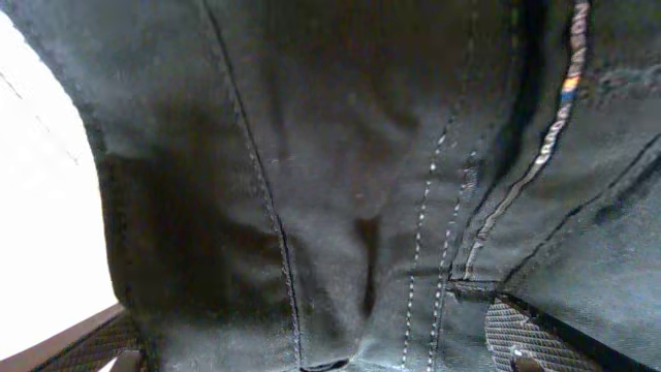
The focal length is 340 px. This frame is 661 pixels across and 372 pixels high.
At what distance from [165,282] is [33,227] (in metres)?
0.103

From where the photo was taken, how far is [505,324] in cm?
8.7

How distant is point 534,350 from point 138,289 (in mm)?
95

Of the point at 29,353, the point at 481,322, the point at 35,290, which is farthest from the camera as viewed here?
the point at 35,290

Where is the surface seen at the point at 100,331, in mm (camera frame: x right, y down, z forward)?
(-47, 29, 67)

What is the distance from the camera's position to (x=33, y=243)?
149 millimetres

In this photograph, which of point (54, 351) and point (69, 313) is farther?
point (69, 313)

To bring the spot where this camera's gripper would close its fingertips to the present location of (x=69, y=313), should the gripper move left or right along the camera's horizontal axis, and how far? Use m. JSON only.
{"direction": "left", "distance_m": 0.142}

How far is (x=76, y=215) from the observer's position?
0.449ft

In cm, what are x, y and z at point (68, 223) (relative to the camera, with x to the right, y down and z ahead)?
(-11.1, 1.5, 14.0)

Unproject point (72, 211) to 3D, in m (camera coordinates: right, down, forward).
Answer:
(-0.106, 0.010, 0.136)

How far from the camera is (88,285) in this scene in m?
0.165

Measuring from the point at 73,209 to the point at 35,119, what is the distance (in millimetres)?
40

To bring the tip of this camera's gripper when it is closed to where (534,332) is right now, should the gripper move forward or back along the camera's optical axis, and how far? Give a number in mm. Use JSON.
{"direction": "back", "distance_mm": 21}

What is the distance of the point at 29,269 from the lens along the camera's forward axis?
0.160 metres

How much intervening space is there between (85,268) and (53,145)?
69 mm

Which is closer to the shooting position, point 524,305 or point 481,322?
point 524,305

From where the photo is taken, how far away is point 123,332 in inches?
2.94

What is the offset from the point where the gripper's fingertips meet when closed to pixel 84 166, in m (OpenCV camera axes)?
(-0.090, -0.041, 0.027)

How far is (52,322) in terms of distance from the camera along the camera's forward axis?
187 mm

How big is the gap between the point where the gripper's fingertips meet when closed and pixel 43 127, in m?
0.113

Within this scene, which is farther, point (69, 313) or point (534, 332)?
point (69, 313)

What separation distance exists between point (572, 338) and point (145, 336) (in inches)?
3.81

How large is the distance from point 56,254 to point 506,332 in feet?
0.606

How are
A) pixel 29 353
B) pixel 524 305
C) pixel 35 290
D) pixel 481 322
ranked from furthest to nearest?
pixel 35 290, pixel 481 322, pixel 524 305, pixel 29 353

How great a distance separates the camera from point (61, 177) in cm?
12.6

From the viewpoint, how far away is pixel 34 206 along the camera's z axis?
13.5cm
